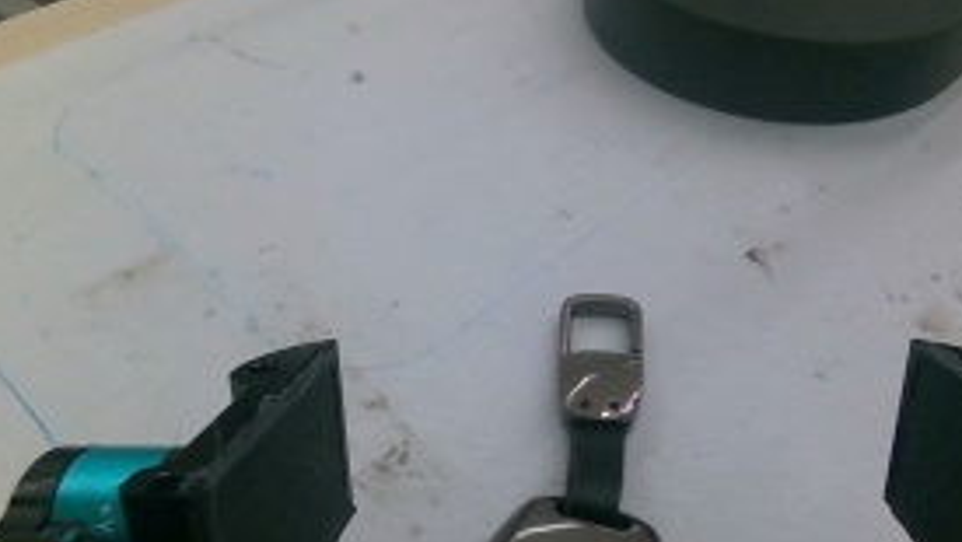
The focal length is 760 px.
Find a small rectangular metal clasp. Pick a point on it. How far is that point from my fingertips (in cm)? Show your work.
Where the fingertips would meet: at (617, 428), depth ~ 11.4 cm
Small rectangular metal clasp: at (599, 375), depth ~ 18.4 cm
Forward = object depth - fingertip depth = 18.4 - 11.4 = 7.0 cm
Right of the fingertips ~ 0.2 cm
Down from the fingertips ~ -0.8 cm
Straight-line distance = sqrt(forward**2 + right**2 + down**2) = sqrt(7.0**2 + 0.2**2 + (-0.8)**2) = 7.0 cm
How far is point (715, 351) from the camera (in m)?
0.199
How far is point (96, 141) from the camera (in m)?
0.245
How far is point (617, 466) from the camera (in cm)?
16.5
